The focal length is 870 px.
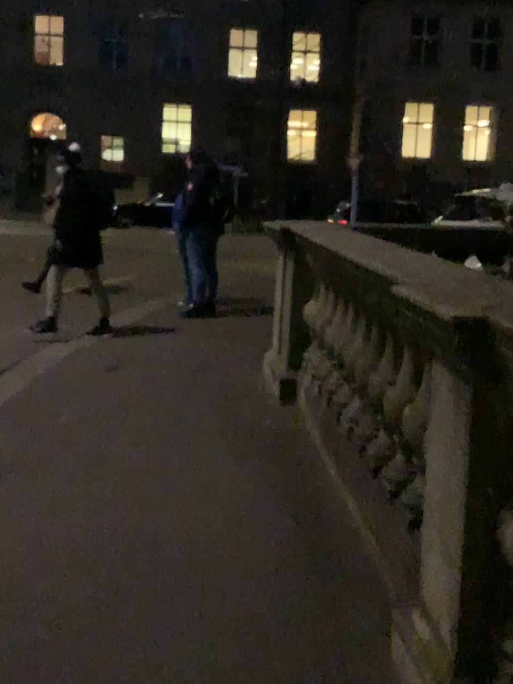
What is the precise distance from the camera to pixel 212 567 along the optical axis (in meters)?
3.01

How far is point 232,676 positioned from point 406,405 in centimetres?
119

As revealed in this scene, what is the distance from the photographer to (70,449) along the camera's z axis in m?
4.21

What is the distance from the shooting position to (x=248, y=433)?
4.59 m

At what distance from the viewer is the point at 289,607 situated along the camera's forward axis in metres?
2.76

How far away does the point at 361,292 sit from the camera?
11.9ft

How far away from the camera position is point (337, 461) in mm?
3955

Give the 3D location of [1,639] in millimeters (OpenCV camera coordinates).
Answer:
(-725, 847, 2515)

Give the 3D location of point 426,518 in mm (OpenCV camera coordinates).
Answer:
(428, 443, 2215)

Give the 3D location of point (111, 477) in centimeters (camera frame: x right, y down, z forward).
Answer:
(-64, 60, 385)

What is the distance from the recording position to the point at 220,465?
406 centimetres

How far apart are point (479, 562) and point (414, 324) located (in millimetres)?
709

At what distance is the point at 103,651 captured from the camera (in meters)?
2.47

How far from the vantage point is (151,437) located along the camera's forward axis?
4.44 meters
